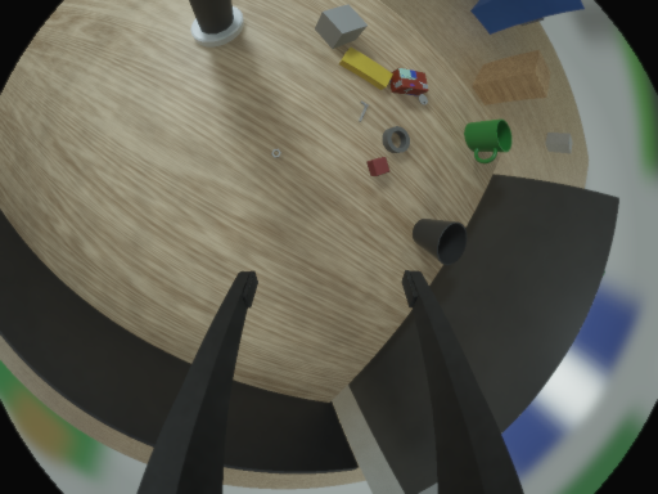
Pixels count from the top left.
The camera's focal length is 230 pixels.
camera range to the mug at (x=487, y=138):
35 cm.
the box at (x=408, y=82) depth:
30 cm.
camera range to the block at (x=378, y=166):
35 cm.
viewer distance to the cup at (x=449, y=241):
41 cm.
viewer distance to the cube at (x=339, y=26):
23 cm.
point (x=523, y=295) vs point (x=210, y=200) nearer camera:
Point (x=210, y=200).
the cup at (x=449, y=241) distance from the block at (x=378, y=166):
21 cm.
